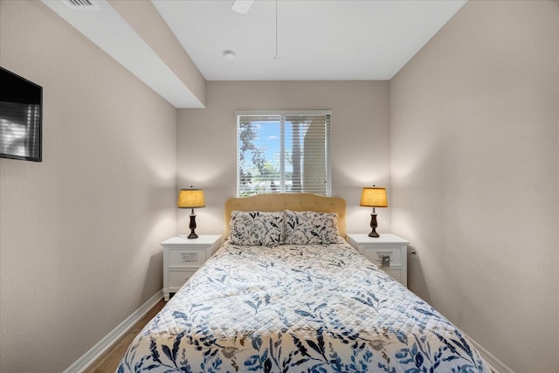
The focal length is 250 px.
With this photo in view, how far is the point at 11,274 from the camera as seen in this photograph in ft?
4.17

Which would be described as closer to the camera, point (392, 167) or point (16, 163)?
point (16, 163)

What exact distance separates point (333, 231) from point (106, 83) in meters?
2.51

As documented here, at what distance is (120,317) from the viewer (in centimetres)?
213

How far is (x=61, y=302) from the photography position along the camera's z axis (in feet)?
5.12

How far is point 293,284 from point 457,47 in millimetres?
2318

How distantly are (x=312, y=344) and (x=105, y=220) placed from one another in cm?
184

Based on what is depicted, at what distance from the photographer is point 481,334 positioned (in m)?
1.80

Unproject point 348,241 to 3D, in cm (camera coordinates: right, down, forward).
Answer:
(88, 70, 312)

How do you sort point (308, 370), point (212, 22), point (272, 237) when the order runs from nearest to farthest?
point (308, 370) < point (212, 22) < point (272, 237)

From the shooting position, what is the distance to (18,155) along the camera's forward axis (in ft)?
4.07

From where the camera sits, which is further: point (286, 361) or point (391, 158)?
point (391, 158)

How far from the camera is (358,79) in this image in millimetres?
3264

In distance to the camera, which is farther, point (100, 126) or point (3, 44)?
point (100, 126)

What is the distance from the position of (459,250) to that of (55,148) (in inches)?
120

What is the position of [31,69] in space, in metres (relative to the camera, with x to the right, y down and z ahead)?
(-1.39, -0.65, 1.38)

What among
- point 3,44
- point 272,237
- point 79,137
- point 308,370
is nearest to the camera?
point 308,370

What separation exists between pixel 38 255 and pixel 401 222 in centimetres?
331

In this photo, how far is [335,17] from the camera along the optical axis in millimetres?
2107

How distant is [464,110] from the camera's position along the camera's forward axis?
6.52ft

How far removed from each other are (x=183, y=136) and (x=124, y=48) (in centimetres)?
149

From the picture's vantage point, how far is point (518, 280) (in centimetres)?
154

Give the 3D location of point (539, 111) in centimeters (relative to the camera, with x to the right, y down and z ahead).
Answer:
(150, -43, 142)
